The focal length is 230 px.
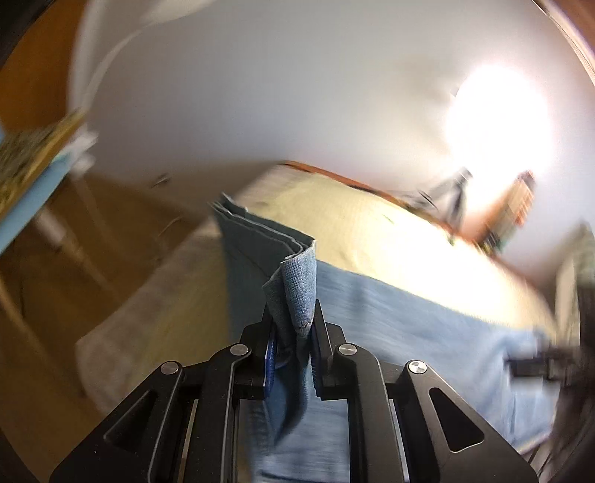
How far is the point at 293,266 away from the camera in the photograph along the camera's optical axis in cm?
10.0

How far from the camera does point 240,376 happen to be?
67 mm

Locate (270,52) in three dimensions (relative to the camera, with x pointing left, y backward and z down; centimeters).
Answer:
(6.6, -47.4, -54.8)

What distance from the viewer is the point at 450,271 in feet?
1.294

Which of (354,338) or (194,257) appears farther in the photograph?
(194,257)

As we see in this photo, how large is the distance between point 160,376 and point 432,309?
33.3 centimetres

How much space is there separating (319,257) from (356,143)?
1.391ft

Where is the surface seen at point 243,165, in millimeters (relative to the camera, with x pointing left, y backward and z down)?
(167, -708, -267)

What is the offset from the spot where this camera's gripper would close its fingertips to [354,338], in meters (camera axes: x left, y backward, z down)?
(-0.063, -0.088, 0.060)

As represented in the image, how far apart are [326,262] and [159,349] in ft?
0.764

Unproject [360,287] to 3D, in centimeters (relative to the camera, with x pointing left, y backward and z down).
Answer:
(-8.4, -28.0, 5.3)

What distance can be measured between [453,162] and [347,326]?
597mm

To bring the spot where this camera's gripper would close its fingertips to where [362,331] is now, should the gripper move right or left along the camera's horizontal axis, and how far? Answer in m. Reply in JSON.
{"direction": "right", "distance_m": 0.074}

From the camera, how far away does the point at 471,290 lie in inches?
14.45

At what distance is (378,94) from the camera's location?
0.481 m

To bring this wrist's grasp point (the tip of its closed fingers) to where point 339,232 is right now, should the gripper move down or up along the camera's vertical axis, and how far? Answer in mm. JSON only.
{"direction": "up", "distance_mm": 59}

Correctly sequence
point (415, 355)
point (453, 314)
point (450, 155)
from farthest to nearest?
point (450, 155), point (453, 314), point (415, 355)

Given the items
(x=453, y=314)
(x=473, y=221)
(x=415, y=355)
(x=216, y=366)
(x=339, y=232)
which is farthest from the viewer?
(x=473, y=221)

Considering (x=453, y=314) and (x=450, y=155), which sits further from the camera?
(x=450, y=155)

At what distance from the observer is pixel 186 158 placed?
2.420 feet

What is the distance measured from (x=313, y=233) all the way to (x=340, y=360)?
297mm

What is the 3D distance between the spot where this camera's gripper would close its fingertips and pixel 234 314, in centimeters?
9.2

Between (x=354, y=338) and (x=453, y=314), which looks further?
(x=453, y=314)

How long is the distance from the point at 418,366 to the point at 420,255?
39.9 centimetres

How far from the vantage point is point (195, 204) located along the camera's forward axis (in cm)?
85.5

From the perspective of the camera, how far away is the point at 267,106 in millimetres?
576

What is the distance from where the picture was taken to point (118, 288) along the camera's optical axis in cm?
56.0
